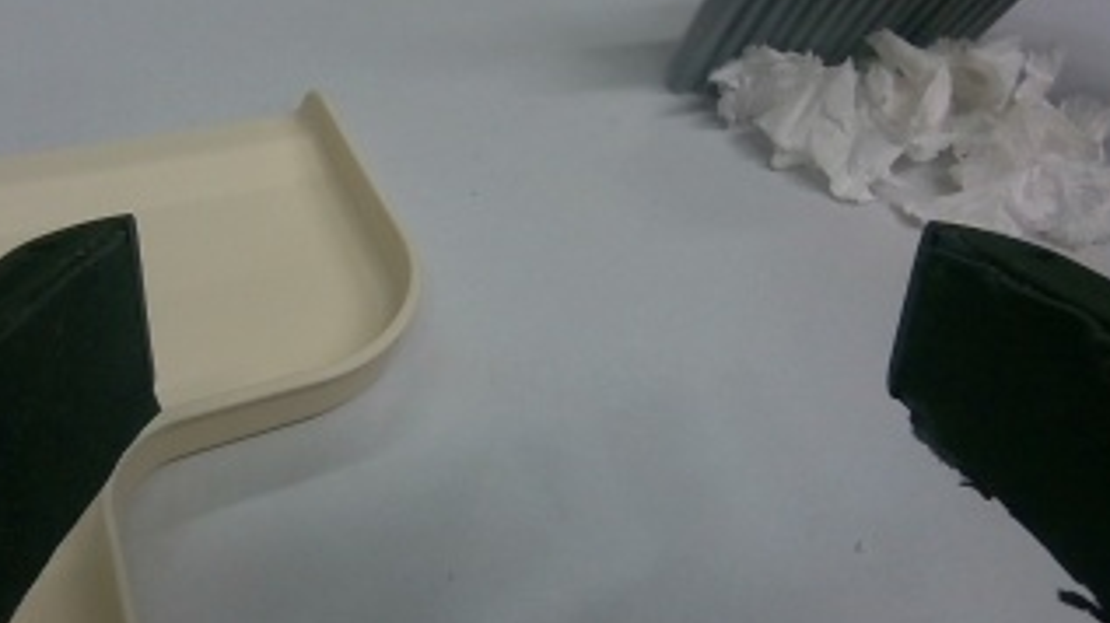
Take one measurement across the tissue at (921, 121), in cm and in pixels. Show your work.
Actual size ≈ 15.2 cm
Edges: (711, 82), (1103, 155)
Size in the image = √((1103 - 711)² + (155 - 82)²) = 399 px
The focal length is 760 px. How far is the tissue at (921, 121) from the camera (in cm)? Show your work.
Distance from the camera = focal length · actual size / size in the image = 760 · 15.2 / 399 = 29.0 cm
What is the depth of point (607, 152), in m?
0.26
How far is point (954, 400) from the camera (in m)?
0.08
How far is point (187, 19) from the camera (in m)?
0.27
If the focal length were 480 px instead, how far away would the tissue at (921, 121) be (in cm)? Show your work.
Distance from the camera = focal length · actual size / size in the image = 480 · 15.2 / 399 = 18.3 cm
